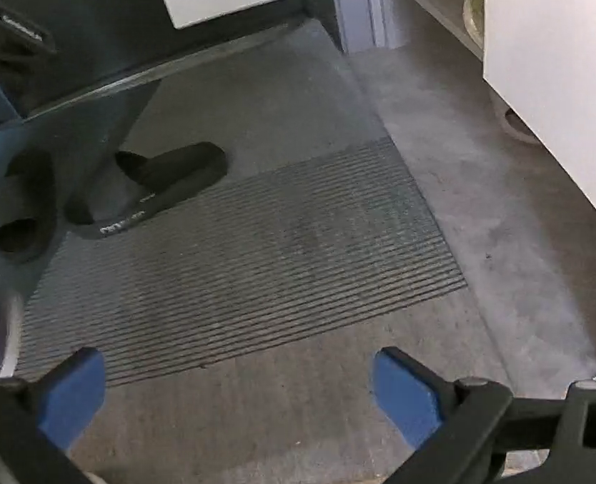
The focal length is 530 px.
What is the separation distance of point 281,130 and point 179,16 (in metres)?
0.251

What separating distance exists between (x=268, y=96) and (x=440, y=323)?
537 mm

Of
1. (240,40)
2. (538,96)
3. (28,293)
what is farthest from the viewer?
(240,40)

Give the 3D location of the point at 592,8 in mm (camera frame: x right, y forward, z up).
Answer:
(256, 372, 196)

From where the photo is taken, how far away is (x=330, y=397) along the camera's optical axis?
1.854 ft

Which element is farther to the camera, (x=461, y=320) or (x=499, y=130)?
(x=499, y=130)

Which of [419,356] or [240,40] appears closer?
[419,356]

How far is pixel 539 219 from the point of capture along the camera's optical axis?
0.668 meters

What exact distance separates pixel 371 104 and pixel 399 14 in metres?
0.166

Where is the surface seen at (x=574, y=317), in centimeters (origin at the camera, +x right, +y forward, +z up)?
(33.2, 57.1, -8.8)

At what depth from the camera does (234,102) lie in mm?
945

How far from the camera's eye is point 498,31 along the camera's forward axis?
0.536 metres

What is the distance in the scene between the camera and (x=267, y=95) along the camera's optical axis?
0.937m

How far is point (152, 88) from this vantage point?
102.5 centimetres

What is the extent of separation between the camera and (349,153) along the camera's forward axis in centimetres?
80.6

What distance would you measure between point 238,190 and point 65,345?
1.116ft

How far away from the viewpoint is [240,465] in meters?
0.528

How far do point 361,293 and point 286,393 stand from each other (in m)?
0.155

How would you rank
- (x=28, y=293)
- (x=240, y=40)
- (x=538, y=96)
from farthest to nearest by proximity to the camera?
(x=240, y=40) → (x=28, y=293) → (x=538, y=96)

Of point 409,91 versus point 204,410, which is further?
point 409,91

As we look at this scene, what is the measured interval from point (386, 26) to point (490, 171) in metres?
0.316

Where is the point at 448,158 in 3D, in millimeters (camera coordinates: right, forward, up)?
(225, 765, 123)

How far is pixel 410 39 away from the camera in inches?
34.46
